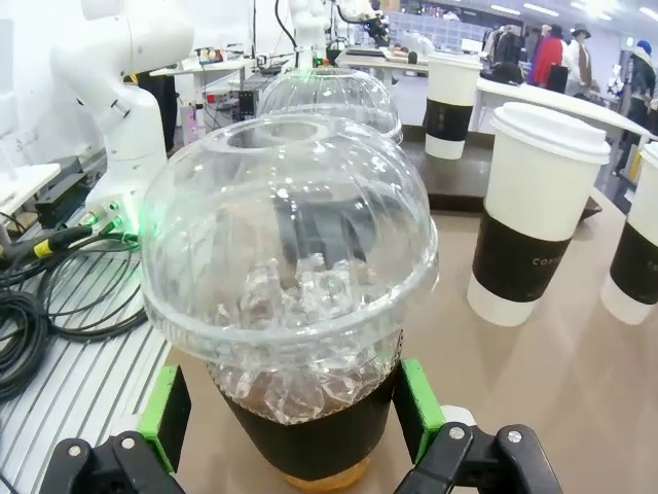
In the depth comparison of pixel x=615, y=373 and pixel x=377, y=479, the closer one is pixel x=377, y=479.
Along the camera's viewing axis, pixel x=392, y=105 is 20.9 cm out.
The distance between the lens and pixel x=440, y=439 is 9.5 cm.
